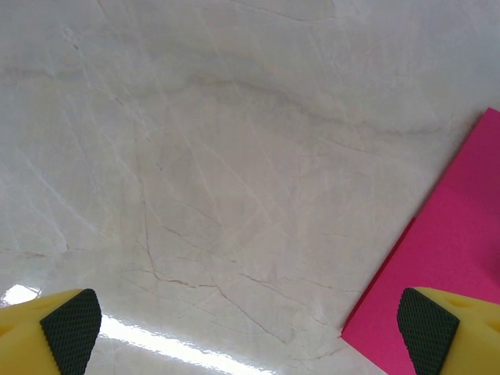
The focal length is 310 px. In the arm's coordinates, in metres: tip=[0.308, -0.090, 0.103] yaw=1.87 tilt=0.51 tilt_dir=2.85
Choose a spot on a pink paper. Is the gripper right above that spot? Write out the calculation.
Pink paper: pixel (447, 250)
Spot straight below the gripper: (202, 245)
Gap right in the image ~ 0.173 m
Gap up in the image ~ -0.016 m
Image right, in the arm's axes = (cos(yaw), sin(yaw)) = (cos(1.87), sin(1.87)) = (-0.295, 0.956)
Image up, in the arm's axes = (-sin(yaw), cos(yaw)) = (-0.956, -0.295)
Move = gap right * image right + gap up * image up = 0.173 * (-0.295, 0.956) + (-0.016) * (-0.956, -0.295) = (-0.036, 0.170) m
New position = tip + move = (0.308, -0.090) + (-0.036, 0.170) = (0.272, 0.080) m
Length of the move = sqrt((-0.036)**2 + 0.170**2) = 0.174 m
Lined up (within 0.02 m)? 0.174 >= 0.02, so no
